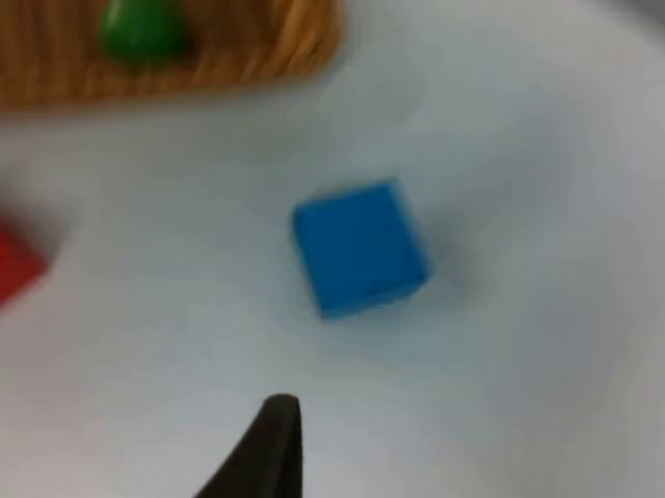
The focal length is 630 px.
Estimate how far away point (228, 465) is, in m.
0.088
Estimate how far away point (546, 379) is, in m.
0.308
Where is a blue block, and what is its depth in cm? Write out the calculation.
Pixel: (361, 251)
Edges: (305, 265), (413, 232)
Span in the image = √((413 − 305)² + (265 − 232)²) = 113 px
Real span ≈ 4.9 cm
Depth = focal length × real span / span in the image = 630 × 4.9 / 113 = 27.3 cm
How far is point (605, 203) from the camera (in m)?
0.337
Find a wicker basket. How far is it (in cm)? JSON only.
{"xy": [250, 42], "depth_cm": 33.3}
